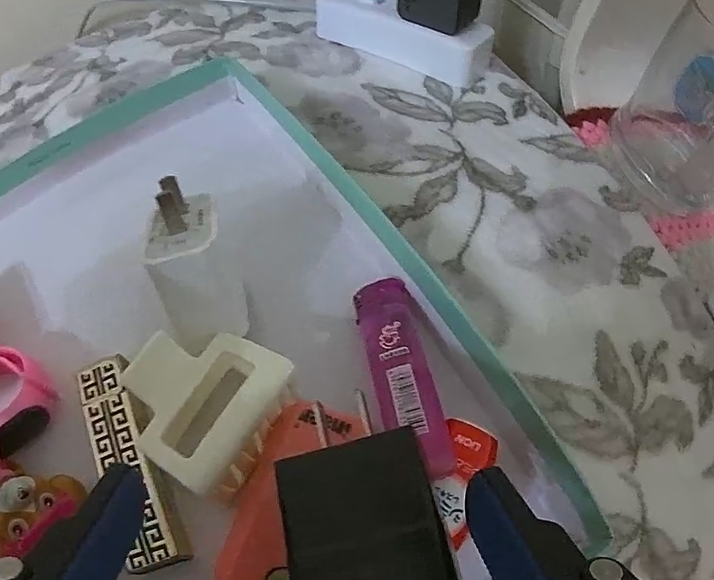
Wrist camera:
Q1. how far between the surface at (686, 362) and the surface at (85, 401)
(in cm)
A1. 25.8 cm

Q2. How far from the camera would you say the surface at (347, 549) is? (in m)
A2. 0.105 m

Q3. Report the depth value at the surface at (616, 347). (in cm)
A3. 19.2 cm

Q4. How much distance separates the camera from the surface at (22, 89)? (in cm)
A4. 31.2 cm

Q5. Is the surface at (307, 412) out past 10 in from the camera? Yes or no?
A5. No

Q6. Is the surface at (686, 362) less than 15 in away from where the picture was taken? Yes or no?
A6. Yes

